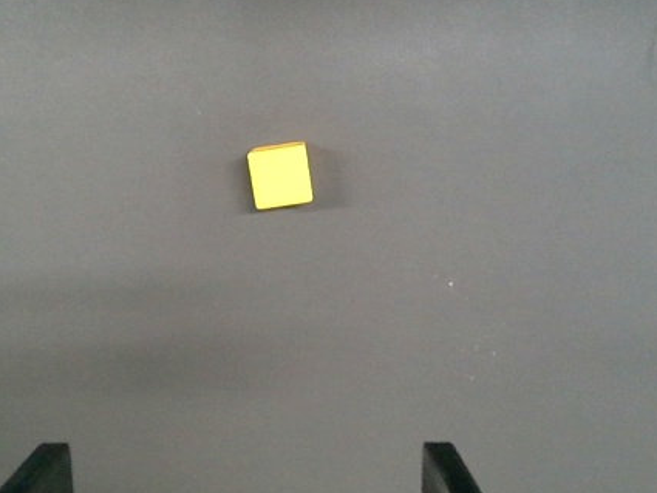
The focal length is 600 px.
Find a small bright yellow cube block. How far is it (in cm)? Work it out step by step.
Pixel: (279, 166)
Edges: (276, 146), (284, 205)
Apparent span = √((284 − 276)² + (205 − 146)²) = 60 px
Actual span ≈ 5.2 cm
Distance from the camera = focal length × actual span ÷ apparent span = 600 × 5.2 ÷ 60 = 52.0 cm
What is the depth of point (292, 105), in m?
0.554
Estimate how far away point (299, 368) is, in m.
0.614
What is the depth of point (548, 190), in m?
0.562
